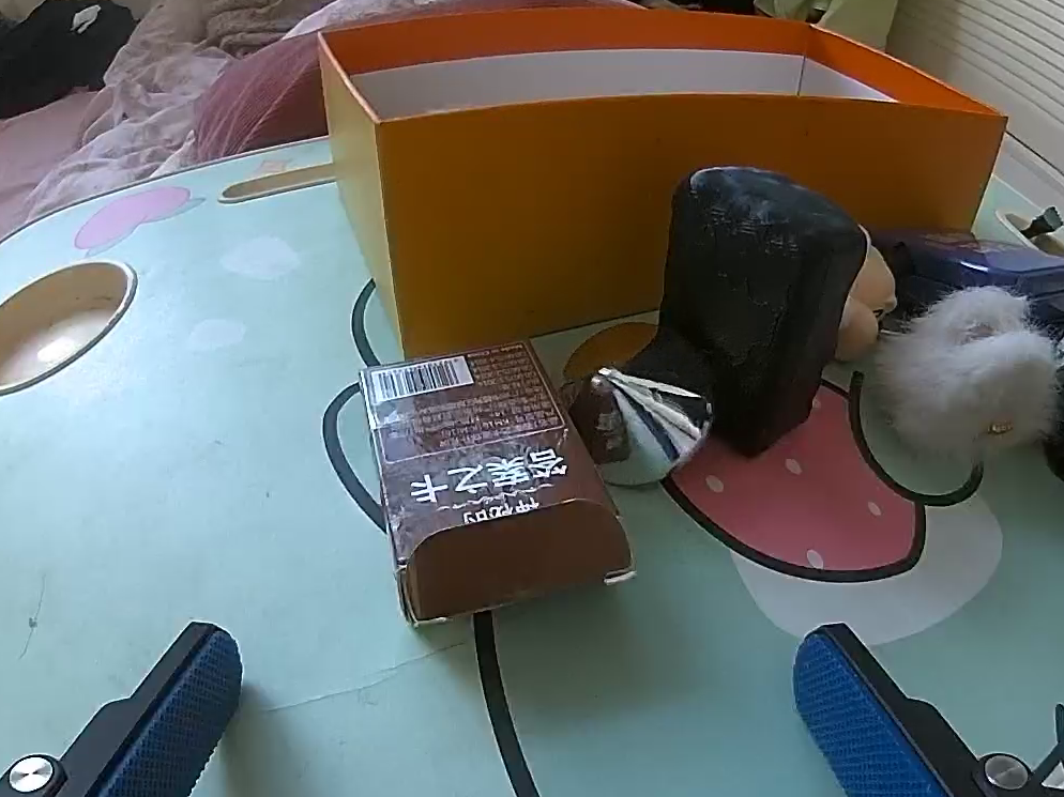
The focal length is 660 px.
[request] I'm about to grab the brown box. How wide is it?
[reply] Somewhere near 3.9 cm.
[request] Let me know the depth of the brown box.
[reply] 12.0 cm from the camera.
